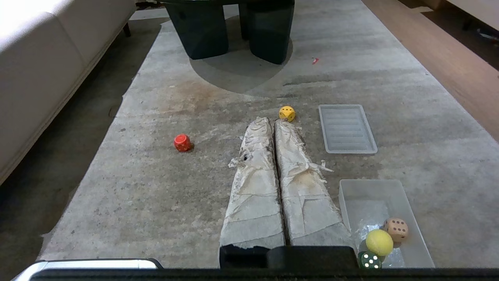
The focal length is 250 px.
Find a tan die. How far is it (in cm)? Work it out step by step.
Pixel: (395, 228)
Edge pixels: (389, 235), (404, 221)
Size in the image = √((404 - 389)² + (235 - 221)²) = 21 px
Actual size ≈ 5.7 cm
Depth = focal length · actual size / size in the image = 250 · 5.7 / 21 = 67.9 cm
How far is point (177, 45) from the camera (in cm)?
163.5
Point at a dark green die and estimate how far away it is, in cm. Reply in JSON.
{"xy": [368, 260], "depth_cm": 63.3}
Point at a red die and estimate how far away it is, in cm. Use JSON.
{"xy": [182, 143], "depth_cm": 96.8}
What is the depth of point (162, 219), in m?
0.813
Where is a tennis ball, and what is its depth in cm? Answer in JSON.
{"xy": [379, 242], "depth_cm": 65.8}
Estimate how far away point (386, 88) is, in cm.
117.9
